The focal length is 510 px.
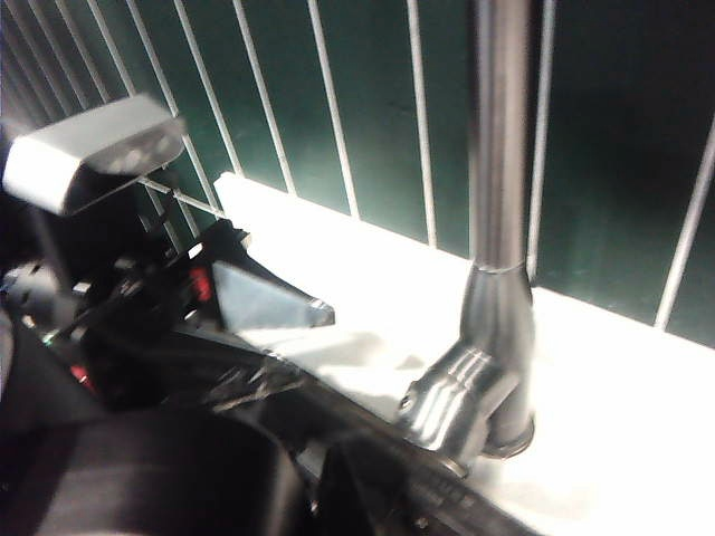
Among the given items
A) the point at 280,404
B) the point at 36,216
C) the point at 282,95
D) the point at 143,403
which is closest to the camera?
the point at 36,216

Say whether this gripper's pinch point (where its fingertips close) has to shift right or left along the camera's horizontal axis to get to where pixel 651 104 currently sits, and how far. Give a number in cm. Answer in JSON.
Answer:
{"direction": "right", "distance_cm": 13.8}

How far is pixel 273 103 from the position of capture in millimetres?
410

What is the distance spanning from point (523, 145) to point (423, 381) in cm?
12.1

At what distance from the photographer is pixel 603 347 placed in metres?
0.313

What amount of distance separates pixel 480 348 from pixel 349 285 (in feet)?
0.690

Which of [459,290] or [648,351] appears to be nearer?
[648,351]

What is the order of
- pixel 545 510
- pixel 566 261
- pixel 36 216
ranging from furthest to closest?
1. pixel 566 261
2. pixel 545 510
3. pixel 36 216

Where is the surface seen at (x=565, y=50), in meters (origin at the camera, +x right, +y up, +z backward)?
(0.095, 0.101, -0.240)

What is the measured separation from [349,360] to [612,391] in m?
0.181

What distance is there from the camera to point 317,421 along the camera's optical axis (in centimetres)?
34.2

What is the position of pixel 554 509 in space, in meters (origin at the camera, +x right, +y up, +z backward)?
(0.106, -0.135, -0.282)

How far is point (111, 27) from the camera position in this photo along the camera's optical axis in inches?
19.99

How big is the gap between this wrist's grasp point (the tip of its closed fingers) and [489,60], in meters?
0.142

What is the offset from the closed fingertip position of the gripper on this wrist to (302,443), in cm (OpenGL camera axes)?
(-3.1, -7.8, -23.5)

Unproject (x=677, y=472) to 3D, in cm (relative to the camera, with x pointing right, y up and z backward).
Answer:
(17.6, -11.6, -28.6)

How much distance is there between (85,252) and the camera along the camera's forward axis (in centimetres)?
23.5

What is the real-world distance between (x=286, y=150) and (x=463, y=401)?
0.905ft

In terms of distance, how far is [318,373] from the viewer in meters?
0.381

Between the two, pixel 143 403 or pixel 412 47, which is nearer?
pixel 143 403

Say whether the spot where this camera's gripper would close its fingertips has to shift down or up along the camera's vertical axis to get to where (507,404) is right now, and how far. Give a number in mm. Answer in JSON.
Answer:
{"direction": "down", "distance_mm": 40}

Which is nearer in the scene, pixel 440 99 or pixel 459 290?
pixel 440 99

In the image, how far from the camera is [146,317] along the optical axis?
0.235 m

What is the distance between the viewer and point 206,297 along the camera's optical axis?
0.273m

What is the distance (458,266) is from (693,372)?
0.154 meters

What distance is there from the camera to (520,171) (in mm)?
199

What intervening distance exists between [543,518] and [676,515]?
69 mm
